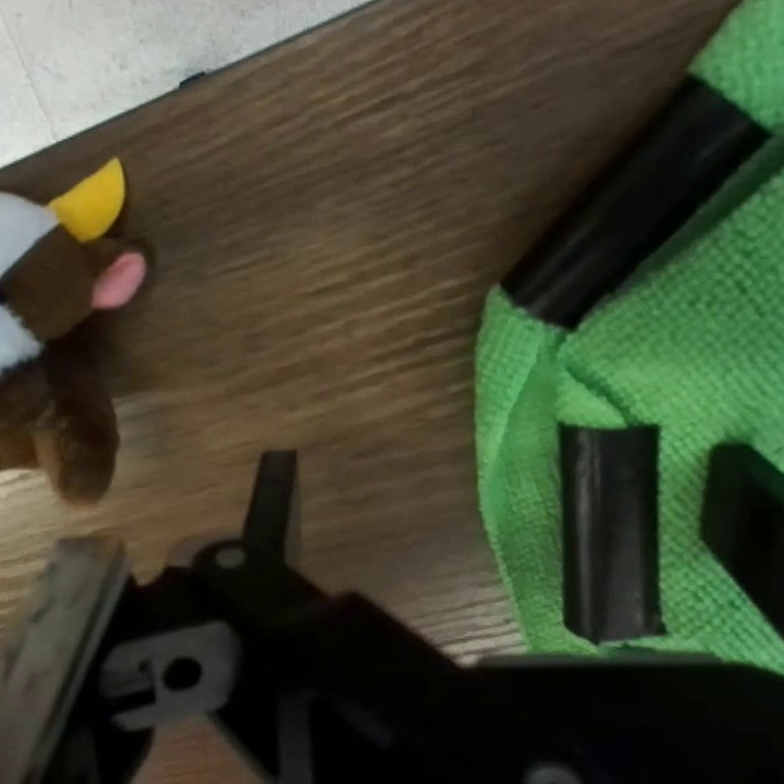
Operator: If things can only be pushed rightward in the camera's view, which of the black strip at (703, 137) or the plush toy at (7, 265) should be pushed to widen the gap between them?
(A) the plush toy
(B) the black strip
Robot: B
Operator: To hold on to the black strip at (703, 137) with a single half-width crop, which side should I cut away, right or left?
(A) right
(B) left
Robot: B
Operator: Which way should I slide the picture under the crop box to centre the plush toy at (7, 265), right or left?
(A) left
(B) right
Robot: B
